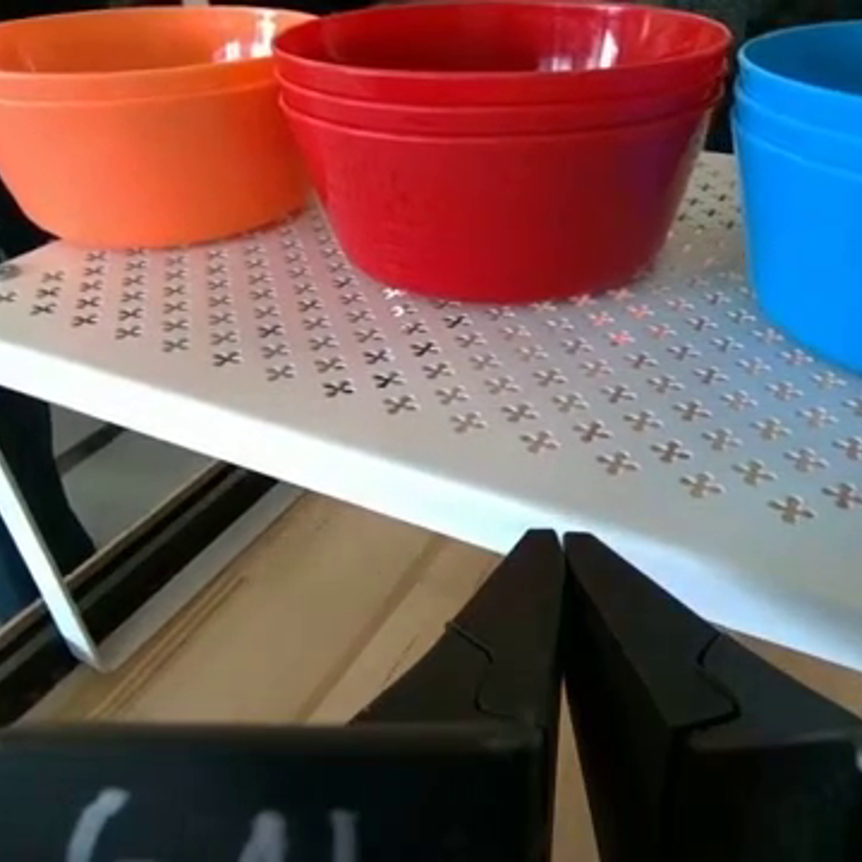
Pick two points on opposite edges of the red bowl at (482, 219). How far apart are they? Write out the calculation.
Actual size ≈ 9.5 cm
Edges: (321, 202), (675, 204)
Size in the image = sqrt((675 - 321)^2 + (204 - 202)^2) = 354 px
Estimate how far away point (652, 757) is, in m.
0.07
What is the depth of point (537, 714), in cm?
6.0
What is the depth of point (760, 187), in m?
0.18
